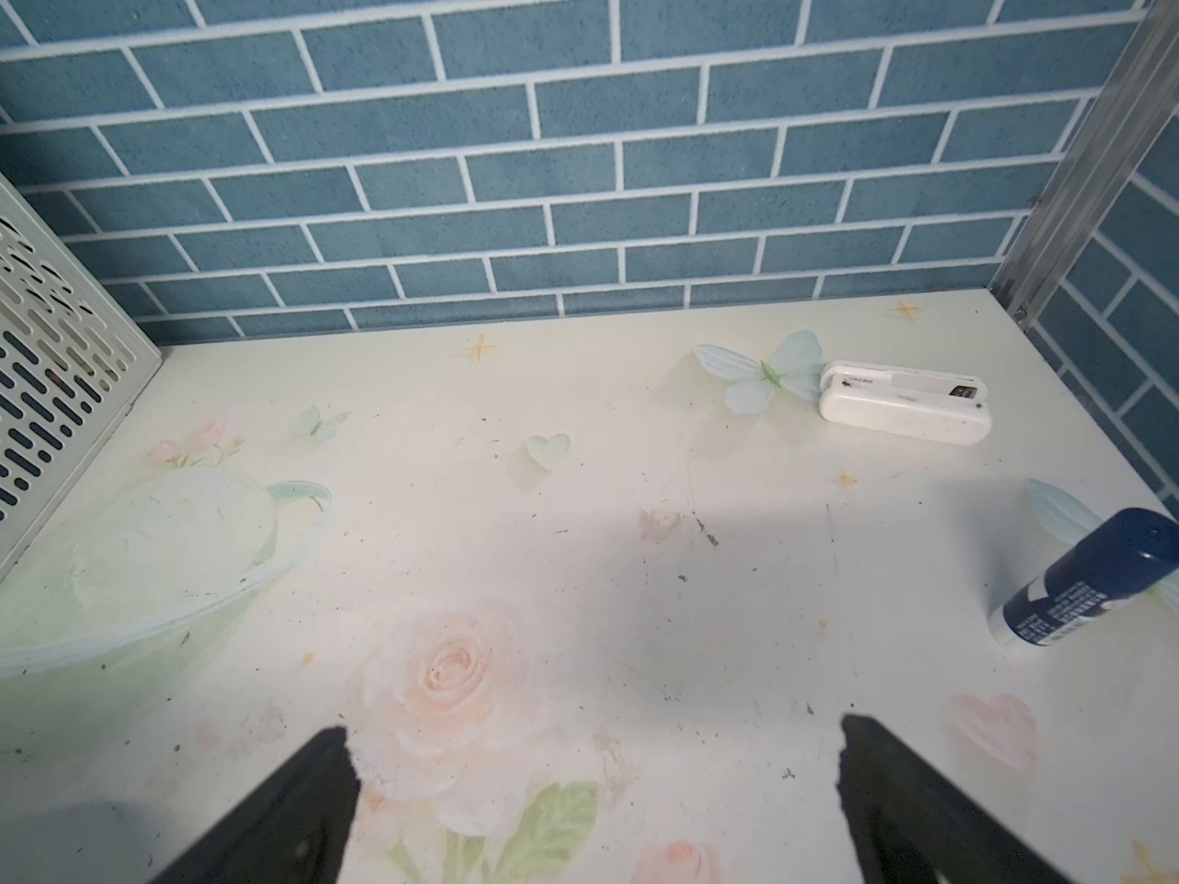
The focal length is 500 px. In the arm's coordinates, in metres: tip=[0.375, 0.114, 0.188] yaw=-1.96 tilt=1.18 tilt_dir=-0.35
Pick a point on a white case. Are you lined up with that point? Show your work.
White case: at (917, 403)
Where the gripper would land, going straight down: (625, 846)
Offset right in the picture ≈ 0.212 m
Offset up in the picture ≈ 0.229 m
Picture right, in the arm's axes = (cos(yaw), sin(yaw)) = (cos(-1.96), sin(-1.96)) = (-0.379, -0.925)
Picture up, in the arm's axes = (-sin(yaw), cos(yaw)) = (0.925, -0.379)
Move = offset right × picture right + offset up × picture up = 0.212 × (-0.379, -0.925) + 0.229 × (0.925, -0.379) = (0.131, -0.283) m
New position = tip + move = (0.375, 0.114) + (0.131, -0.283) = (0.506, -0.169) m
Length of the move = √(0.131² + (-0.283)²) = 0.312 m
Lined up (within 0.02 m)? 0.312 ≥ 0.02, so no
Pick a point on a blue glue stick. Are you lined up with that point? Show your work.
Blue glue stick: at (1138, 547)
Where the gripper would land, going straight down: (625, 846)
Offset right in the picture ≈ 0.215 m
Offset up in the picture ≈ 0.084 m
Picture right, in the arm's axes = (cos(yaw), sin(yaw)) = (cos(-1.96), sin(-1.96)) = (-0.379, -0.925)
Picture up, in the arm's axes = (-sin(yaw), cos(yaw)) = (0.925, -0.379)
Move = offset right × picture right + offset up × picture up = 0.215 × (-0.379, -0.925) + 0.084 × (0.925, -0.379) = (-0.004, -0.231) m
New position = tip + move = (0.375, 0.114) + (-0.004, -0.231) = (0.371, -0.117) m
Length of the move = √((-0.004)² + (-0.231)²) = 0.231 m
Lined up (within 0.02 m)? 0.231 ≥ 0.02, so no
